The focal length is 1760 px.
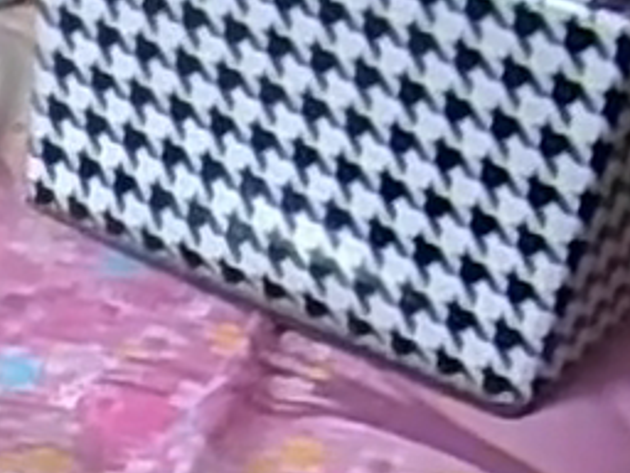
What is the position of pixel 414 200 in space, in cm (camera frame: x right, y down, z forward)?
(3.9, -1.4, 68.7)

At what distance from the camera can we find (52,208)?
78.2 cm

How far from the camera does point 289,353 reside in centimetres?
71.1

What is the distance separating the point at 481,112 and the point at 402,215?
0.05 m

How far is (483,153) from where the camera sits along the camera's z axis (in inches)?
26.26

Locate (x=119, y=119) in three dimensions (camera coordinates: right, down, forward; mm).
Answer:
(-84, -50, 751)

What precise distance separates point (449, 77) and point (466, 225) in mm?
57

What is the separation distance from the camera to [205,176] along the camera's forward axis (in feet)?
2.40

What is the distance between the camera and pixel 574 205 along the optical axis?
653 mm

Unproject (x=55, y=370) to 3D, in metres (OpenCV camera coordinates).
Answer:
(-0.100, 0.052, 0.677)

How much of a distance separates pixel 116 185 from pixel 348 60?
129 mm

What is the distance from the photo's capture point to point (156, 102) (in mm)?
740

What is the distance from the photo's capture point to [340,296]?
71.1 centimetres

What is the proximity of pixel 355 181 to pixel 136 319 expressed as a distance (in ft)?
0.34

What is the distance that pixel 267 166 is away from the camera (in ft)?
2.35

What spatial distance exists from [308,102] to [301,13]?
0.117 feet

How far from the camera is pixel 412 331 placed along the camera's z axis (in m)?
0.70

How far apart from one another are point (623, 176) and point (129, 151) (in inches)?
8.36
